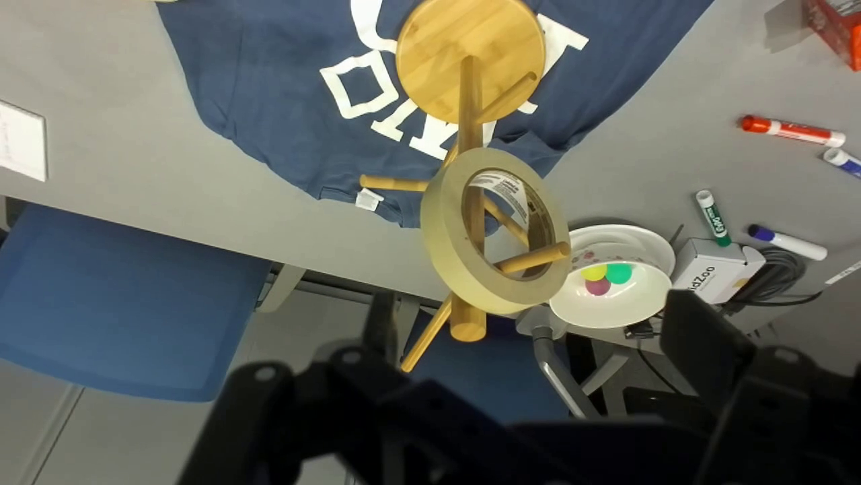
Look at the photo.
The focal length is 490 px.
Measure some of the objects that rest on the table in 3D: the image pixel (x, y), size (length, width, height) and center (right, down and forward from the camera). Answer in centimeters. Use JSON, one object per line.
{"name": "red marker", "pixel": [750, 123], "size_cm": [12.5, 1.5, 1.7], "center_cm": [42.3, -13.2, 57.7]}

